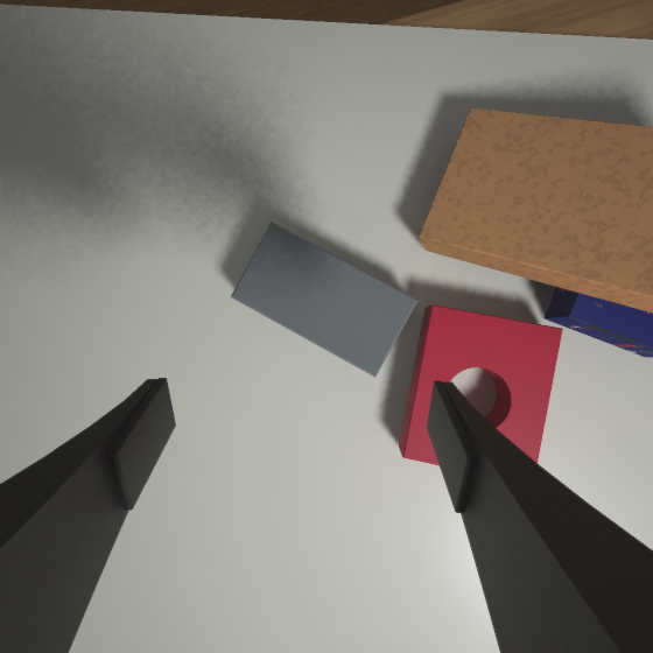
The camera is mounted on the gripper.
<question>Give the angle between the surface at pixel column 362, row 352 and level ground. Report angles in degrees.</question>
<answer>approx. 0°</answer>
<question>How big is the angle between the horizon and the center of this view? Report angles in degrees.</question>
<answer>approx. 85°</answer>
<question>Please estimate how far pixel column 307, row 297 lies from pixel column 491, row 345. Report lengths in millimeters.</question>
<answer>approx. 80 mm</answer>
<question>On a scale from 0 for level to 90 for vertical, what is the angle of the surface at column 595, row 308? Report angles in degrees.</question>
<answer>approx. 0°</answer>
